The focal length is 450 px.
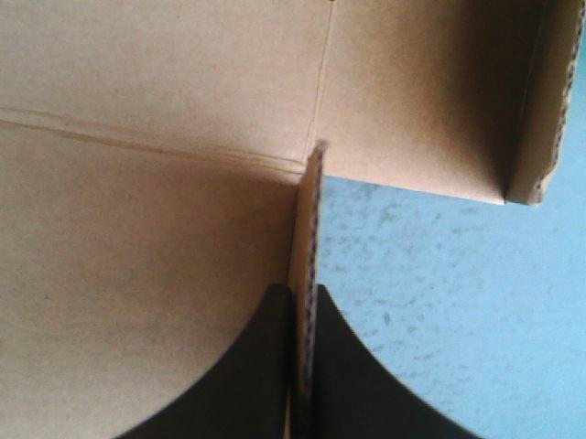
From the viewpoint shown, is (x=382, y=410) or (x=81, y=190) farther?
(x=81, y=190)

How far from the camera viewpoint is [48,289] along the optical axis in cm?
14.5

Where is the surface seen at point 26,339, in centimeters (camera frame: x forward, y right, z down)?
(14.6, -8.5, 4.5)

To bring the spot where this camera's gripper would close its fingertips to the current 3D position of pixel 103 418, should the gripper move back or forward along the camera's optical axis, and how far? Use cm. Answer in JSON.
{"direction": "forward", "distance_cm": 3.7}

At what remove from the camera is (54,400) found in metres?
0.152

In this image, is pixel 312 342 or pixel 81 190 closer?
pixel 312 342

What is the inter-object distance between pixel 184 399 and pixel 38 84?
0.107 metres

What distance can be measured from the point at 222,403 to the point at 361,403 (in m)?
0.021

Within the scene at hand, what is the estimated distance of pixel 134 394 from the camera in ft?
0.528

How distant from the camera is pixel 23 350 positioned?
146mm

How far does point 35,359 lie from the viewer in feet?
0.485

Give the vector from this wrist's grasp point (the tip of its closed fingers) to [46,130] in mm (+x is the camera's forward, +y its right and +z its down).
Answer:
(14, -75, -52)

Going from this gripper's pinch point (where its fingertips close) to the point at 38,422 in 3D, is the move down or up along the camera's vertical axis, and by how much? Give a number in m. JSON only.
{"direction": "down", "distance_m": 0.043}

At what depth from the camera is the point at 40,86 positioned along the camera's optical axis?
134 mm

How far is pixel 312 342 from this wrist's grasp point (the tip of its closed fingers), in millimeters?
33

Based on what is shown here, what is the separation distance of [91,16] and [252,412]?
0.400ft

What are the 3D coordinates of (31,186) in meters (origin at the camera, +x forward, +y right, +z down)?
(0.138, -0.079, -0.004)

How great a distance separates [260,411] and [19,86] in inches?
4.63

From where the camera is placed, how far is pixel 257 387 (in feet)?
0.239

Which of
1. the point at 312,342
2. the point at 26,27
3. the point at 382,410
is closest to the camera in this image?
the point at 382,410

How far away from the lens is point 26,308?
14.4 centimetres

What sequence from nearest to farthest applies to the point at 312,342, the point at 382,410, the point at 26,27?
the point at 382,410 < the point at 312,342 < the point at 26,27

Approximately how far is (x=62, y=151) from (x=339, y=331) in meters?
0.101

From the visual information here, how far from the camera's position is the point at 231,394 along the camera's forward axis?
0.070 m

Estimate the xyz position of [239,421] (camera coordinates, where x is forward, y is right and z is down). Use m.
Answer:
(0.062, -0.007, 0.031)

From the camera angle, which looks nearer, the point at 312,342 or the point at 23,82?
the point at 312,342

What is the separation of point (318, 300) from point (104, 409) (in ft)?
0.330
